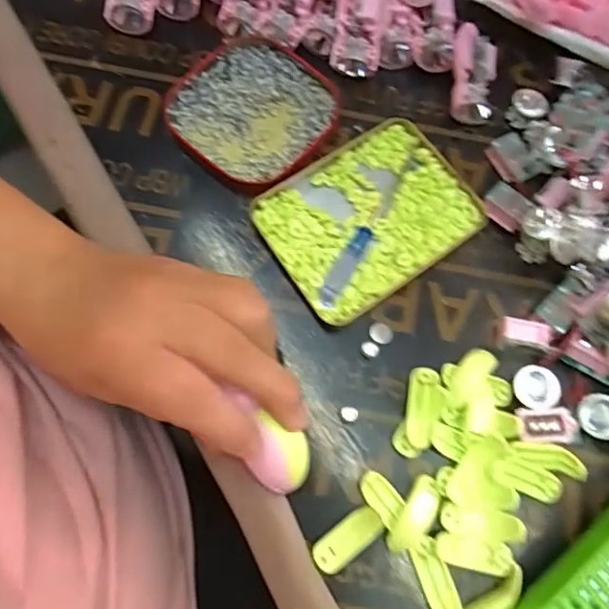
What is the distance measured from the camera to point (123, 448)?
0.390 m

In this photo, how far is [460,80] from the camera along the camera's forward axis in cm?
35.9

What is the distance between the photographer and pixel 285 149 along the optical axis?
14.67 inches

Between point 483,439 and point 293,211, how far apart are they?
0.581ft

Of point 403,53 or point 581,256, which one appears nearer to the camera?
point 581,256

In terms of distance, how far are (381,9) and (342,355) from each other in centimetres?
23.1

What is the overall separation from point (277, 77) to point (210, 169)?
0.282 feet

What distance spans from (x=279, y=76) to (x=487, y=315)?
0.216 meters

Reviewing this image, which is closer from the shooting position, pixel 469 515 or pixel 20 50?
pixel 469 515

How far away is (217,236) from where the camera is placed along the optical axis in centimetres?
36.0

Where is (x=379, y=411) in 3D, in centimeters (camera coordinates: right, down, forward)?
(4.4, 6.1, 32.6)

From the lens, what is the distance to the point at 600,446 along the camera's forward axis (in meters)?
0.314

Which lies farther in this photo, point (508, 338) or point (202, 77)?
point (202, 77)

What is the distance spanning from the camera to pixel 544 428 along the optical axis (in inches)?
12.01

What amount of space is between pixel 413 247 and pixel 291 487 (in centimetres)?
15.8

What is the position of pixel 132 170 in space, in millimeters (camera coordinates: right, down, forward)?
(-111, -88, 372)

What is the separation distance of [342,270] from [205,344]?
0.111m

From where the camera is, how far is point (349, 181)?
14.25 inches

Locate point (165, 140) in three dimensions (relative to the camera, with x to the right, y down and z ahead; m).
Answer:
(-0.091, -0.110, 0.376)

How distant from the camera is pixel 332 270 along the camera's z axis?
1.131 ft

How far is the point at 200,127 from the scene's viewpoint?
381mm
